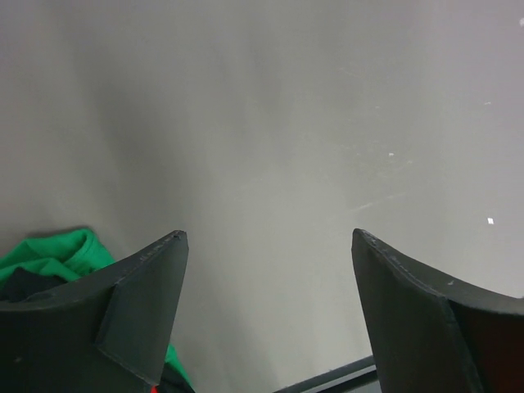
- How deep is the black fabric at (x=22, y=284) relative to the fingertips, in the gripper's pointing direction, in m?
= 0.011
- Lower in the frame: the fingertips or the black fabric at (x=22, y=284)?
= the black fabric at (x=22, y=284)
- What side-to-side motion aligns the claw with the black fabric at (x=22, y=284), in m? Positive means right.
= -0.168
